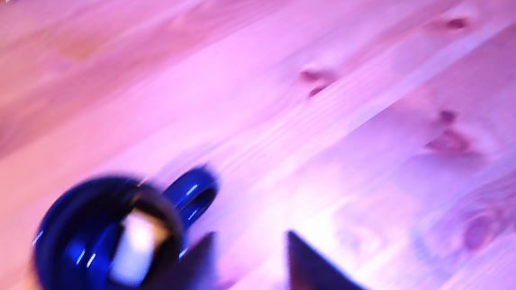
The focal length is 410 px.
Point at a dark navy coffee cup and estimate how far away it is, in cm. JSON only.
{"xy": [81, 229], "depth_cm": 26.9}
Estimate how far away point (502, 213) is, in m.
0.343
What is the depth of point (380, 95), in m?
0.374
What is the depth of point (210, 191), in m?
0.300
